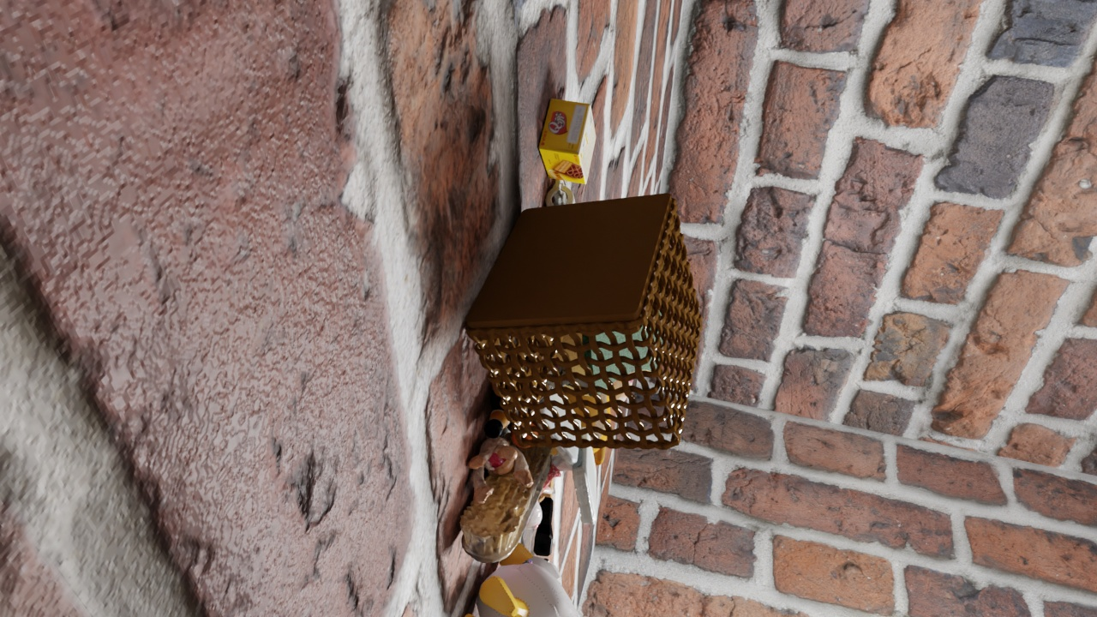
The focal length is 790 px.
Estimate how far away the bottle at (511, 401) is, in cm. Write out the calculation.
Edge pixels: (496, 356), (531, 445)
Real size across the line of sight ≈ 13.5 cm
Size in the image = √((531 − 496)² + (445 − 356)²) = 96 px
Distance from the camera = focal length × real size / size in the image = 790 × 13.5 / 96 = 111.1 cm
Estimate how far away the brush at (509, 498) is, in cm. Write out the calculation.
Edge pixels: (526, 447), (476, 561)
Real size across the line of sight ≈ 18.2 cm
Size in the image = √((526 − 476)² + (561 − 447)²) = 124 px
Distance from the camera = focal length × real size / size in the image = 790 × 18.2 / 124 = 116.0 cm
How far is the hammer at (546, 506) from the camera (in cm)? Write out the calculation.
Edge pixels: (551, 455), (536, 554)
Real size across the line of sight ≈ 18.6 cm
Size in the image = √((551 − 536)² + (554 − 455)²) = 100 px
Distance from the camera = focal length × real size / size in the image = 790 × 18.6 / 100 = 146.9 cm
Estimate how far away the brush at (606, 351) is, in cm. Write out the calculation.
Edge pixels: (553, 358), (649, 347)
Real size across the line of sight ≈ 16.2 cm
Size in the image = √((649 − 553)² + (358 − 347)²) = 97 px
Distance from the camera = focal length × real size / size in the image = 790 × 16.2 / 97 = 131.9 cm
